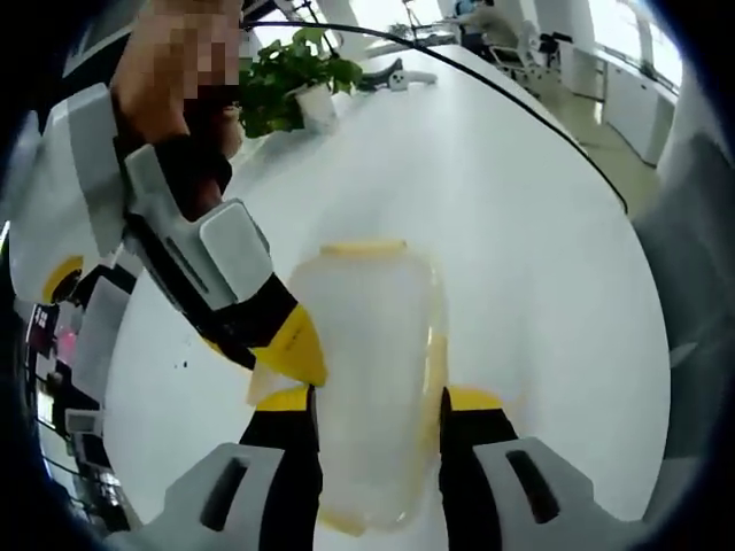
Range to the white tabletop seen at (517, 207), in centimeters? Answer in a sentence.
The range from the camera to the white tabletop seen at (517, 207) is 22.5 cm.
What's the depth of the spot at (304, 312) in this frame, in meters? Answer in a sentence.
The distance from the camera to the spot at (304, 312) is 0.101 m.
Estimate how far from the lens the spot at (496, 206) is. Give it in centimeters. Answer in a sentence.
The depth of the spot at (496, 206) is 23.4 cm.
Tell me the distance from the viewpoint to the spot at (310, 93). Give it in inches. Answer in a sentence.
In camera coordinates, the spot at (310, 93) has a depth of 15.8 in.
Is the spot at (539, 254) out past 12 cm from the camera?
yes
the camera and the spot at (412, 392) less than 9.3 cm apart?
no
